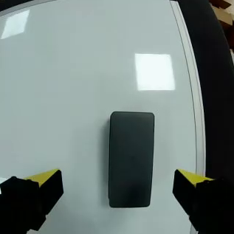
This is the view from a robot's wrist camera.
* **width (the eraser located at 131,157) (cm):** 5
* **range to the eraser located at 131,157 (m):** 0.16
